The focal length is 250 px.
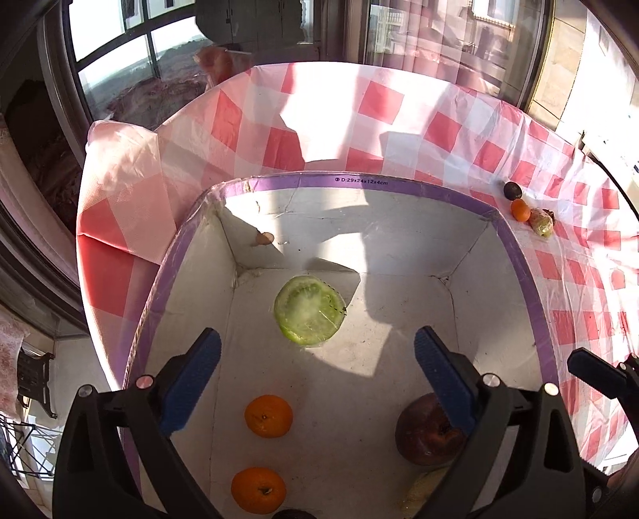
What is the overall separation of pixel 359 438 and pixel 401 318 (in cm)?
12.6

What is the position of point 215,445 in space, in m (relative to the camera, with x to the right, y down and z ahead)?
(-0.094, 0.166, 0.165)

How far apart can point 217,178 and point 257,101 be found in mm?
136

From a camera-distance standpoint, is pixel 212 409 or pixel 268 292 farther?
pixel 268 292

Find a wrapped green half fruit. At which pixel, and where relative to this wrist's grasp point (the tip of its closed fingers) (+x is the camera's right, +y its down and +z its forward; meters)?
[310,315], offset (-0.007, 0.010, 0.076)

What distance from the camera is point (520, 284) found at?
0.14m

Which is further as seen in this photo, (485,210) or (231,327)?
(231,327)

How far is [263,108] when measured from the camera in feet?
0.89

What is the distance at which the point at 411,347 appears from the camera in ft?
0.72

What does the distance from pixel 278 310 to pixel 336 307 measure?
5.1 centimetres

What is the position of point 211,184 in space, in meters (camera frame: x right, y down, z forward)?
(-0.100, -0.073, 0.207)

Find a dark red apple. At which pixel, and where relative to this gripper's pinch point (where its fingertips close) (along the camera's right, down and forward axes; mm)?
[427, 435], offset (80, 91, 4)

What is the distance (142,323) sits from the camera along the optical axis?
0.11 metres

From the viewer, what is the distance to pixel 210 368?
0.09 m

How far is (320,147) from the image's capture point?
0.31 meters

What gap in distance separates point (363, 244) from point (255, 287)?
11.9cm

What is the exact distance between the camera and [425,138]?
12.85 inches

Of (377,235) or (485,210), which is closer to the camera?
(485,210)

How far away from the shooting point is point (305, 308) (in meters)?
0.21
